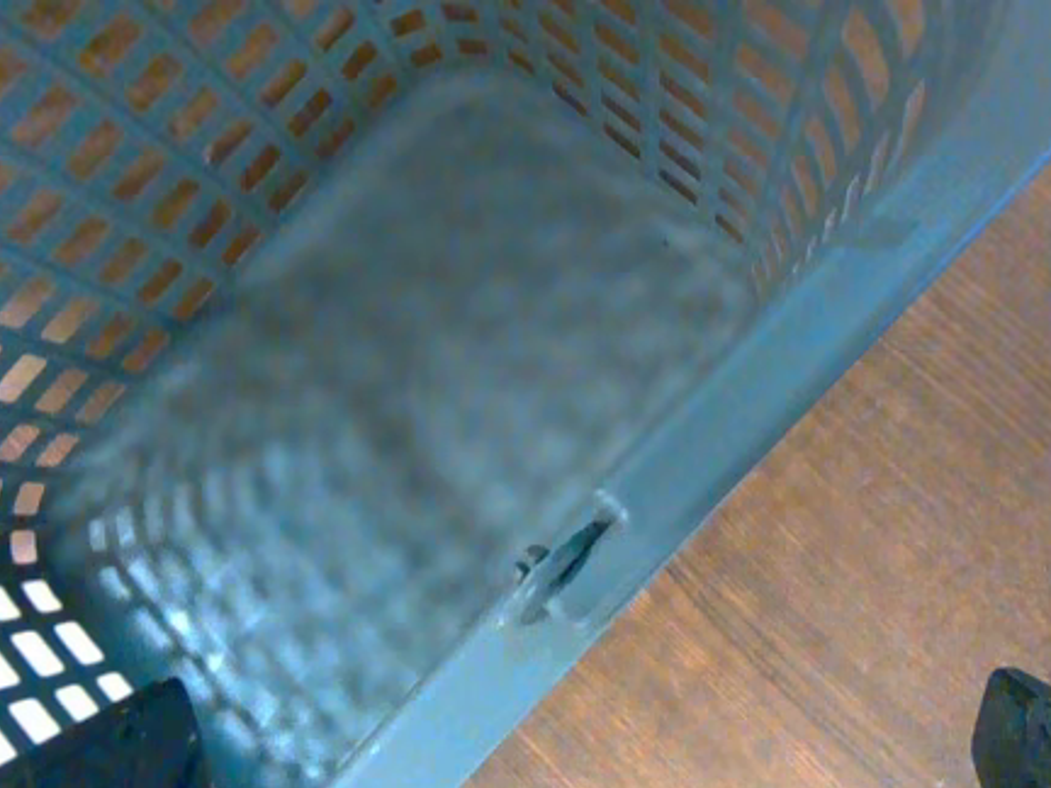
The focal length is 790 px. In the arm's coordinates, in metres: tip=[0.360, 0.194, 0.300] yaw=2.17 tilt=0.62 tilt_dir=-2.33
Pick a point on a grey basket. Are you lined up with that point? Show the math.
Grey basket: pixel (74, 149)
Spot straight below the gripper: (685, 599)
Offset right in the picture ≈ -0.217 m
Offset up in the picture ≈ 0.168 m
Picture right, in the arm's axes = (cos(yaw), sin(yaw)) = (cos(2.17), sin(2.17)) = (-0.564, 0.826)
Picture up, in the arm's axes = (-sin(yaw), cos(yaw)) = (-0.826, -0.564)
Move = offset right * picture right + offset up * picture up = -0.217 * (-0.564, 0.826) + 0.168 * (-0.826, -0.564) = (-0.016, -0.274) m
Goal = tip + move = (0.360, 0.194) + (-0.016, -0.274) = (0.344, -0.080) m
Distance to move = sqrt((-0.016)^2 + (-0.274)^2) = 0.274 m
Lined up (within 0.02 m)? 0.274 >= 0.02, so no
